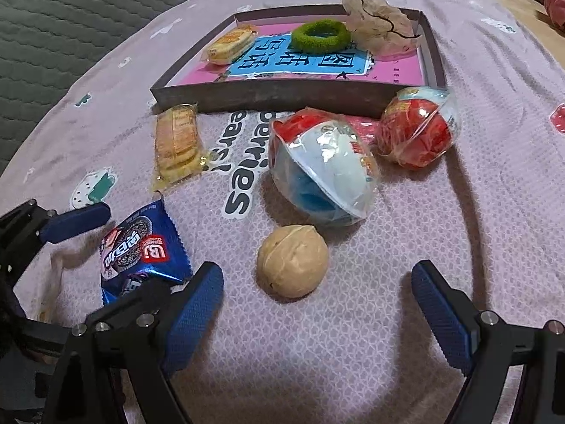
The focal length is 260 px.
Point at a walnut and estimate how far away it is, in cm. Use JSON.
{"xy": [293, 261], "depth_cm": 10.8}
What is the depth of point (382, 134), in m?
0.157
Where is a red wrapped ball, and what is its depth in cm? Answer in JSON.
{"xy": [420, 132], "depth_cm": 13.8}
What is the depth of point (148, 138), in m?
0.226
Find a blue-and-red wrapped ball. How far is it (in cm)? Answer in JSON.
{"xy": [324, 173], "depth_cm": 11.6}
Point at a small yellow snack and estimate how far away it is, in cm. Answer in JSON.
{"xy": [232, 44], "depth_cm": 28.0}
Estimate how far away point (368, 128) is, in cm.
20.3
